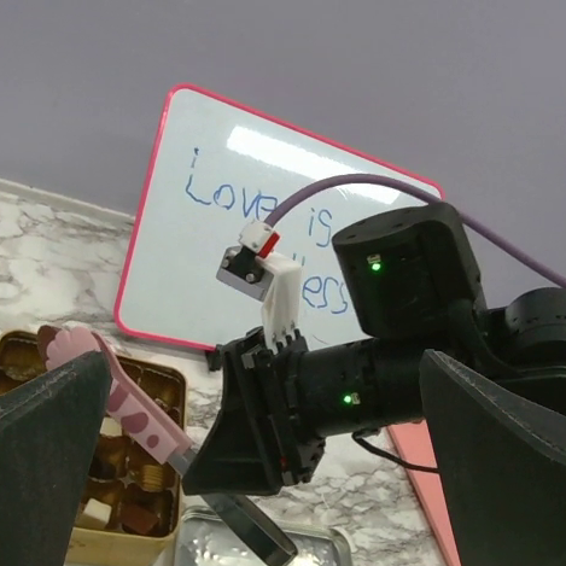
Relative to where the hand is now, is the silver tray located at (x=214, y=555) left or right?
left
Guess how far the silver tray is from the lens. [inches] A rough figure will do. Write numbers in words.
nineteen inches
